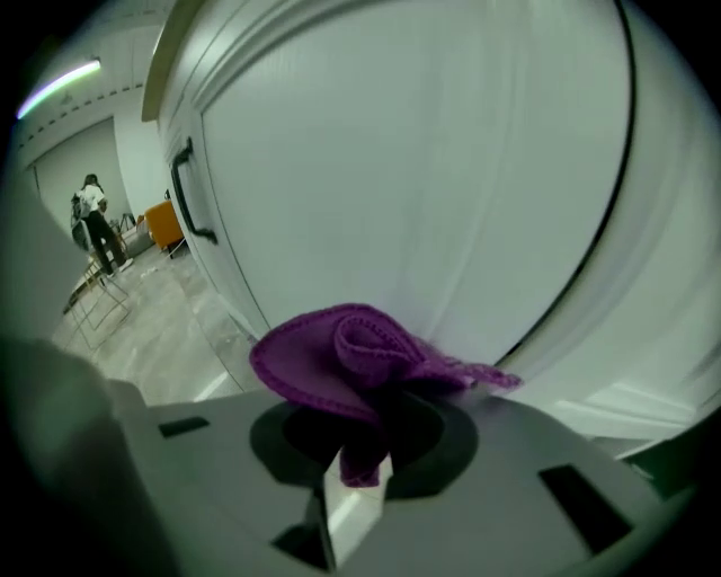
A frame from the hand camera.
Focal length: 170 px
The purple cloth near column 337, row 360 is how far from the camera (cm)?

8.3 centimetres

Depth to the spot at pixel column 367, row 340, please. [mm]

87 millimetres

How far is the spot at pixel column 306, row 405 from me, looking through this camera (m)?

0.063 metres

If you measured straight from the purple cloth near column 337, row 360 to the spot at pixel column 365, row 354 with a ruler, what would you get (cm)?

1.5 centimetres

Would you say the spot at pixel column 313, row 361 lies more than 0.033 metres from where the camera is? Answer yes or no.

Yes

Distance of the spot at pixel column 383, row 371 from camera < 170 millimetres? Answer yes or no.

Yes

